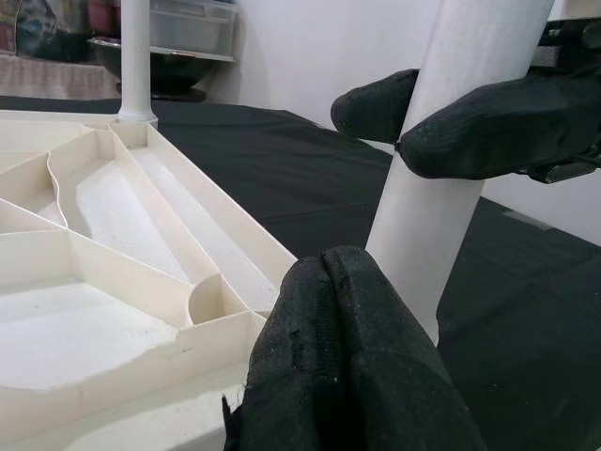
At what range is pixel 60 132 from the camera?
0.417 meters

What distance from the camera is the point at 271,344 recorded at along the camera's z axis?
6.6 centimetres

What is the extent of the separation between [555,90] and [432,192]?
0.048 meters

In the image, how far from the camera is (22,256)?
0.717 ft

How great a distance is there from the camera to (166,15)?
959 mm

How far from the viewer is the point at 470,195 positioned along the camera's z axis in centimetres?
14.1

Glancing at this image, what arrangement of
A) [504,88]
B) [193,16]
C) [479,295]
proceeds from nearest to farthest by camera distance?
[504,88], [479,295], [193,16]

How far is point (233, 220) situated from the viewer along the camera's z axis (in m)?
0.298

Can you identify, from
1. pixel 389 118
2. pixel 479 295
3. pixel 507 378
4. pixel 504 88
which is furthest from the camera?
pixel 479 295

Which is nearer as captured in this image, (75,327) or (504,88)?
(504,88)

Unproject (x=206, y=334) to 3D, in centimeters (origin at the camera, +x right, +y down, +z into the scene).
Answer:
(-4.2, 4.5, 16.3)

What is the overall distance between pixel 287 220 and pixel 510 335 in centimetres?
22.5

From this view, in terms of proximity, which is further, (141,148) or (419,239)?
(141,148)

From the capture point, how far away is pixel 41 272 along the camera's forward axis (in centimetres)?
22.2

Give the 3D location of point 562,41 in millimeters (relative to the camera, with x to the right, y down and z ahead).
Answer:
(90, -65, 132)

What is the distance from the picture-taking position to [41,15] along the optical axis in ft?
3.487

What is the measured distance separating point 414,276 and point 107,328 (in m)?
0.158

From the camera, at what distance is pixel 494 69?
0.119 metres

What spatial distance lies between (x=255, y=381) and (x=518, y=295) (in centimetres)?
34.9

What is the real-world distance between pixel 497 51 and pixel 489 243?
375mm

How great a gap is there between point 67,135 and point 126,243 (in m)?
0.230

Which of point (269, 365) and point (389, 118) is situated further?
point (389, 118)

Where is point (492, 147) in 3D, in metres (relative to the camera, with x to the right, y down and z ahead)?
(0.055, -0.023, 0.111)
